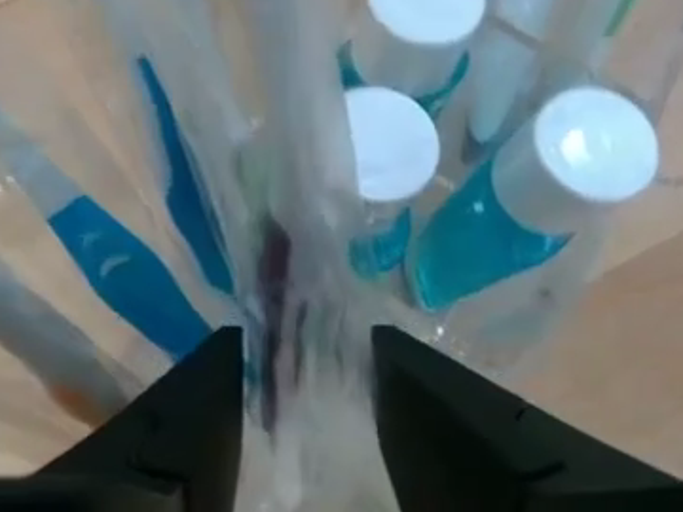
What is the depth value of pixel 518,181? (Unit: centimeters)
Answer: Roughly 11.9 centimeters.
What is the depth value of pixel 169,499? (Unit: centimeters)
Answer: Roughly 5.4 centimeters.
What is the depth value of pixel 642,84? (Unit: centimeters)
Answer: Roughly 23.5 centimeters.
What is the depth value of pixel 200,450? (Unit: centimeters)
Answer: Roughly 6.6 centimeters.
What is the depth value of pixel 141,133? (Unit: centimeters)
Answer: Roughly 20.4 centimeters.
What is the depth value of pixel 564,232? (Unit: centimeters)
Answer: Roughly 12.5 centimeters.
